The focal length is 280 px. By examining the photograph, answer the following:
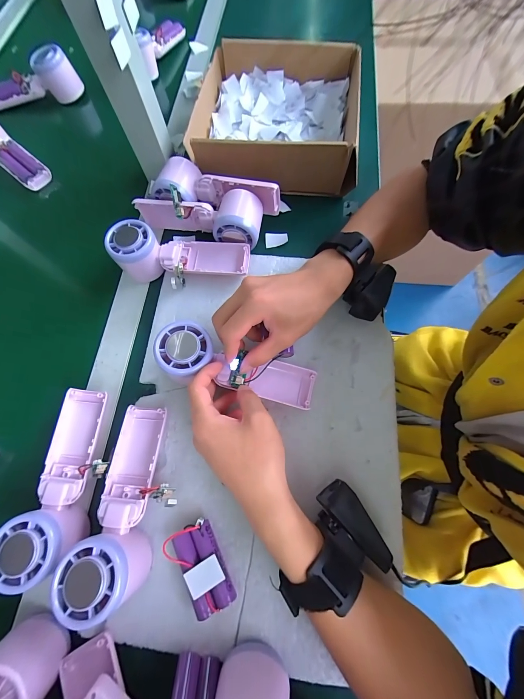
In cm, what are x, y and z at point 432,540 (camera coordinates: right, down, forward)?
(22.5, 25.1, 37.1)

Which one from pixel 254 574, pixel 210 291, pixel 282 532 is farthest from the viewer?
pixel 210 291

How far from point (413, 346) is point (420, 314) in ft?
2.836

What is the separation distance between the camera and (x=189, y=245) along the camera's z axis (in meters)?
0.355

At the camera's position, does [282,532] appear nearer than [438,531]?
Yes

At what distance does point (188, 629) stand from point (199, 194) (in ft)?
1.516

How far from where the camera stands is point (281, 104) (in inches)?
17.25

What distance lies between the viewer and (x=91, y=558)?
217 mm

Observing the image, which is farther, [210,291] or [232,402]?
[210,291]

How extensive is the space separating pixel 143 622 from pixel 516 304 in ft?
1.431

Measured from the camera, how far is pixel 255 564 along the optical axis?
25.5 centimetres

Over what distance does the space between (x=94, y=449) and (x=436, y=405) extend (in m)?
0.428

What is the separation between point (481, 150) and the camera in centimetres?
25.9

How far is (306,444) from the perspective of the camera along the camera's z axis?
0.959 feet

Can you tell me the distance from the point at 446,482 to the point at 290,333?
0.952 feet

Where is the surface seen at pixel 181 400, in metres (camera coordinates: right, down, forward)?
(-0.089, 0.056, 0.310)

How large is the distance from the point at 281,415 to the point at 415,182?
306 millimetres

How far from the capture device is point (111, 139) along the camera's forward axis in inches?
21.91

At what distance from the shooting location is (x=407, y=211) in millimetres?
320

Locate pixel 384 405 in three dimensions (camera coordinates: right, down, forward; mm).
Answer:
(130, 59, 297)

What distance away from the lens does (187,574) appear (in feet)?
0.783

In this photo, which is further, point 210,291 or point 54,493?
point 210,291

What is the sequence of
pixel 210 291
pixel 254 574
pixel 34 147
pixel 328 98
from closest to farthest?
pixel 254 574 < pixel 210 291 < pixel 328 98 < pixel 34 147
